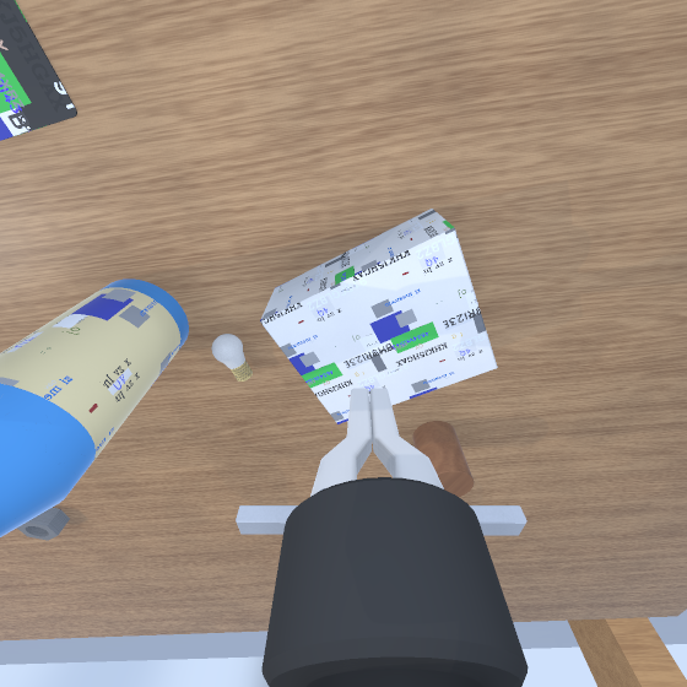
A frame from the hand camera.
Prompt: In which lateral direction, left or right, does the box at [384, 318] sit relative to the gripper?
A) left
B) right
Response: B

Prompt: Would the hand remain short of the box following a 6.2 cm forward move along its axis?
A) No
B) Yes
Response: A

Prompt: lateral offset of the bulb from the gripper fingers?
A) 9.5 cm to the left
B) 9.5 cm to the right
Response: A

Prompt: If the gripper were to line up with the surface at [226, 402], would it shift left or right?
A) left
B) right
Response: A

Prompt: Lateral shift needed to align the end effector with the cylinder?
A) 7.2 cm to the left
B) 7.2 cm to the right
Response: B

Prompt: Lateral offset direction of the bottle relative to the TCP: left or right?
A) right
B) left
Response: B

